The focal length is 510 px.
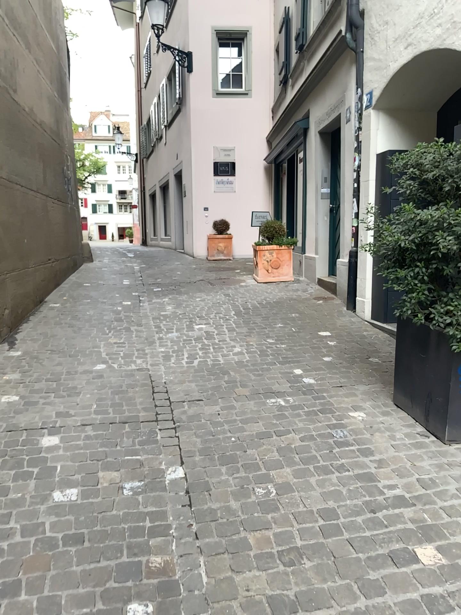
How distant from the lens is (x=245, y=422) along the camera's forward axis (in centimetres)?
307

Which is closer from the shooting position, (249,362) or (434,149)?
(434,149)

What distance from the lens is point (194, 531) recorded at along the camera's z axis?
2127 mm

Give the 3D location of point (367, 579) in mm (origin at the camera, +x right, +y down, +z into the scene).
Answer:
(498, 1004, 1847)

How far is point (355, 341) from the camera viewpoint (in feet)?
15.2

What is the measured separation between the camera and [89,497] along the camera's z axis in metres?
2.32

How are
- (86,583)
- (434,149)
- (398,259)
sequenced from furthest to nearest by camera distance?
1. (398,259)
2. (434,149)
3. (86,583)

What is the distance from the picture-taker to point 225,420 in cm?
312

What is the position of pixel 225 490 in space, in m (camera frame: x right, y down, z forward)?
(-0.02, 0.89, 2.40)

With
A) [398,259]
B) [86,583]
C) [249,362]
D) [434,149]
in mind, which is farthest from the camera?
[249,362]

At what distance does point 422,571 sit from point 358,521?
335 mm

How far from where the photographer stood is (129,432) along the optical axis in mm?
2957

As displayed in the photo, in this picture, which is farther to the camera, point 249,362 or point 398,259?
point 249,362

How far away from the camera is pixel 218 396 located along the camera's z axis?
3.48m

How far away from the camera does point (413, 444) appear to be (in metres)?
2.73

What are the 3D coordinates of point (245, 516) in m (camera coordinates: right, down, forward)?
(0.07, 0.93, 2.21)

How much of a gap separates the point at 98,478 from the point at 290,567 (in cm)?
103

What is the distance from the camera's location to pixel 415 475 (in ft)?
8.03

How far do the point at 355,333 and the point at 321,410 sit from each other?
181 cm

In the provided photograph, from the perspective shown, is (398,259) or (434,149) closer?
(434,149)

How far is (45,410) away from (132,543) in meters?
1.39

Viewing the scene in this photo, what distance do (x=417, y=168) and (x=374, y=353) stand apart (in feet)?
5.98

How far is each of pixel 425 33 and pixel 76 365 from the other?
3712 millimetres
